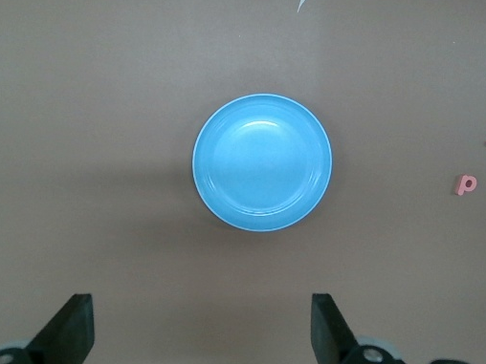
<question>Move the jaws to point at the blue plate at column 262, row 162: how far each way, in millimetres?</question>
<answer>right by 61 mm, then up by 27 mm</answer>
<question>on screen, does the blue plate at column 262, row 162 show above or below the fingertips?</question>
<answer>above</answer>
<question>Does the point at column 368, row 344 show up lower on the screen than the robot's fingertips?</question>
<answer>yes</answer>
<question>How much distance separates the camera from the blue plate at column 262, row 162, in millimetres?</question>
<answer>540 mm</answer>
